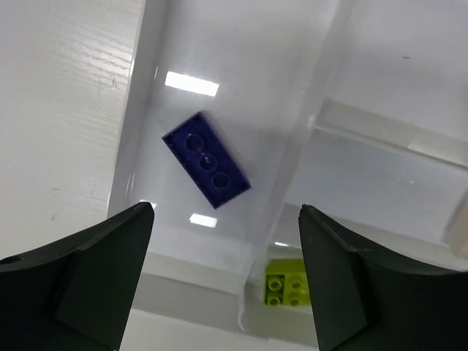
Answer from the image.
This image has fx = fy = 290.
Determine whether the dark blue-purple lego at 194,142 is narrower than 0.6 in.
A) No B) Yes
A)
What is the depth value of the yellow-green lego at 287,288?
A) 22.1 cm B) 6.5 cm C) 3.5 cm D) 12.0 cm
A)
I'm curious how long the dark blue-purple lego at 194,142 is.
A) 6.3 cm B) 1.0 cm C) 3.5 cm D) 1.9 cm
A)
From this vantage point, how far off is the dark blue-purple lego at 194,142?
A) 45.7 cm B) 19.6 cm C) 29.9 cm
B)
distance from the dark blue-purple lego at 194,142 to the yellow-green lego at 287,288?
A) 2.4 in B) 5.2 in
B)
